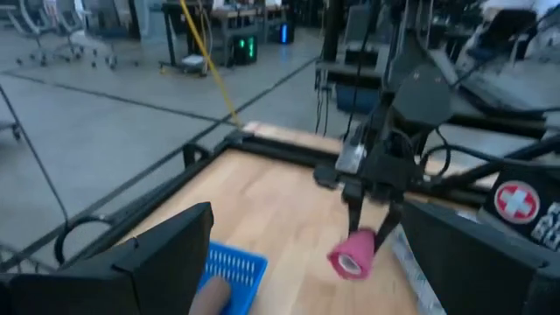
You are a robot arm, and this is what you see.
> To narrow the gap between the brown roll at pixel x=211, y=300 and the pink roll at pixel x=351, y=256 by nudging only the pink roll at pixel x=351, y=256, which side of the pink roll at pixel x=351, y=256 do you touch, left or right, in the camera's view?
Right
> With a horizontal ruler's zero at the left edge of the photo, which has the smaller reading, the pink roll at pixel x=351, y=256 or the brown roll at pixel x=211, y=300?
The brown roll
